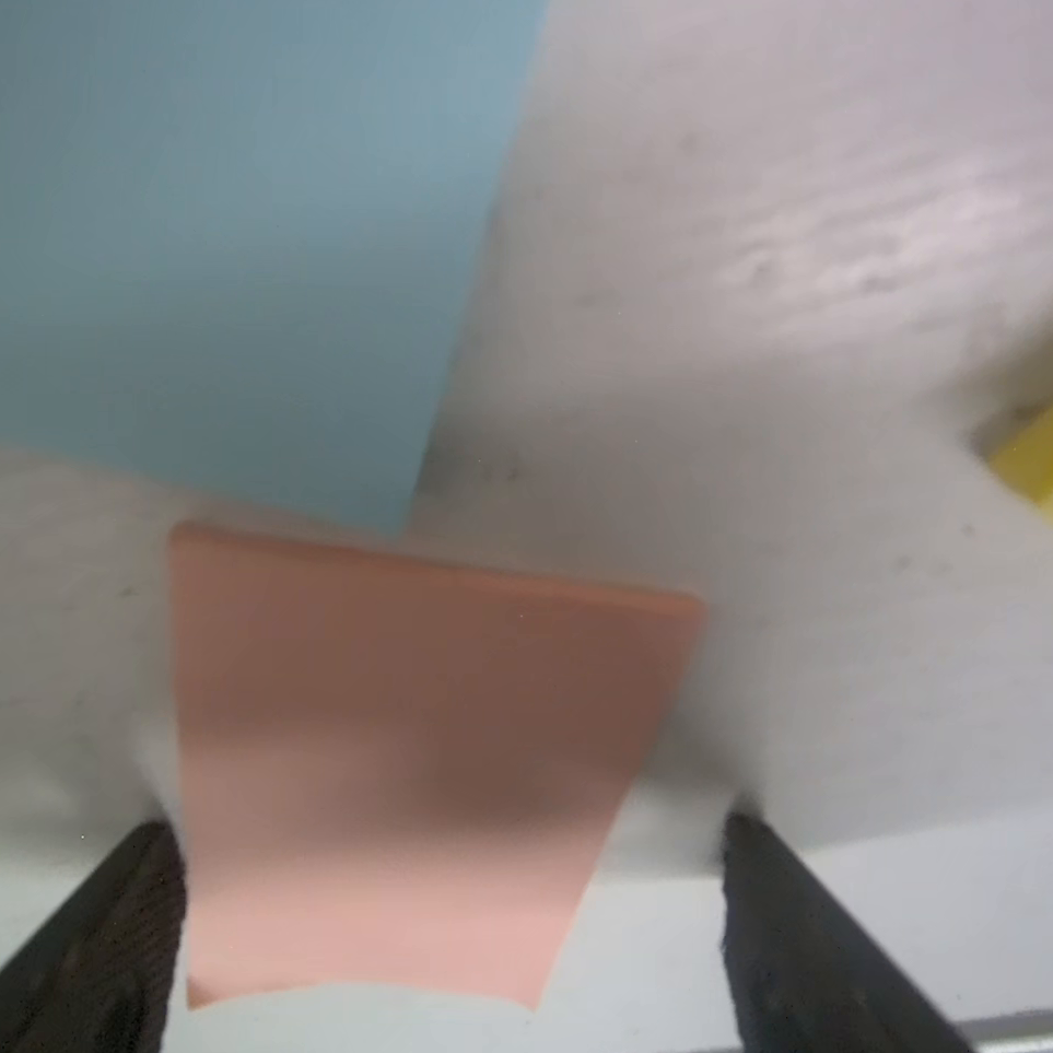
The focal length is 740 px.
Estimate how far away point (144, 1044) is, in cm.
8.4
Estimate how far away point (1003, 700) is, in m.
0.070
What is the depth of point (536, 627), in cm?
6.5
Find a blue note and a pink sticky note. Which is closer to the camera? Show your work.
Blue note: at (4, 119), depth ≈ 4.4 cm
Pink sticky note: at (420, 716), depth ≈ 7.2 cm
Compare the depths: 4.4 < 7.2
Closer to the camera: blue note
